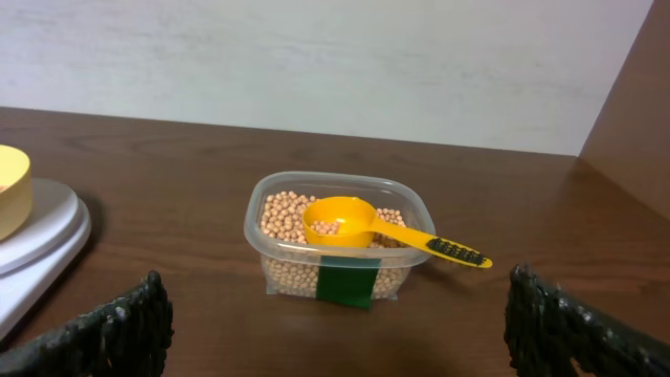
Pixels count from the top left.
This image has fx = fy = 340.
how far ahead of the gripper tips is the yellow scoop at column 348, row 209 along its axis
Measure in meters. Round it. Number only. Answer: 0.22
tcp to the bowl at column 19, row 160 along the approach axis, how far
Measure in meters. Round it. Number only. Answer: 0.19
Fingertips to the scale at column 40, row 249, what's the distance in meters? Round it. Number only. Answer: 0.30
